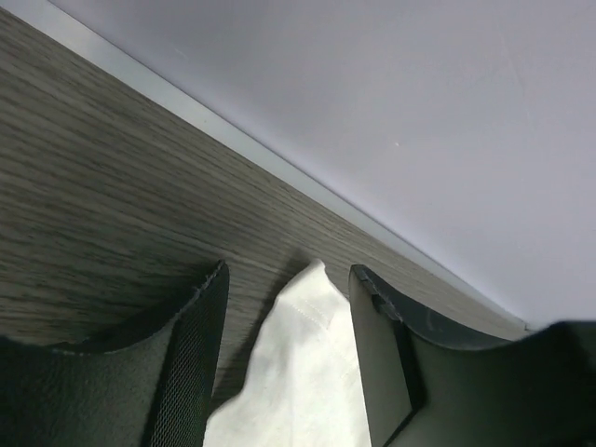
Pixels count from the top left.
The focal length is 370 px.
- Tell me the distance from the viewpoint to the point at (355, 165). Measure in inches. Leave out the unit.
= 7.0
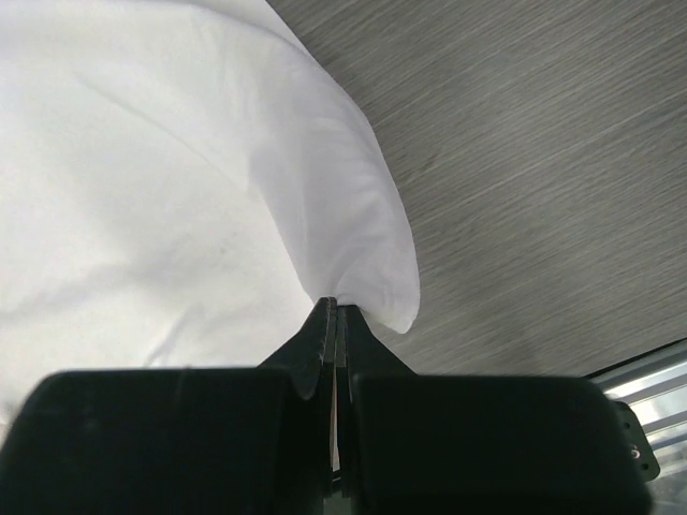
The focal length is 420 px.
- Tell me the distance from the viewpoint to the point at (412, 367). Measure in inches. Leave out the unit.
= 12.1
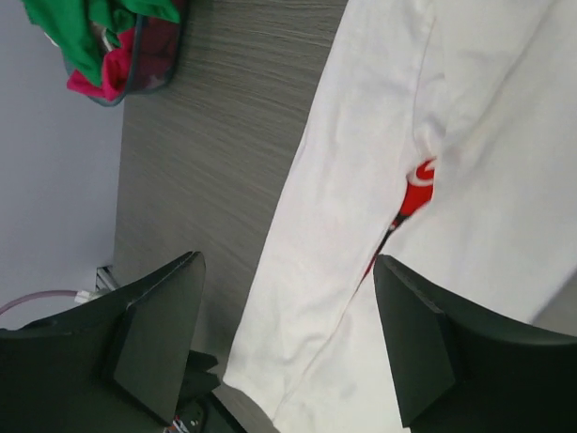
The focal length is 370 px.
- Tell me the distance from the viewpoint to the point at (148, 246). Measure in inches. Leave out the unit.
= 24.3
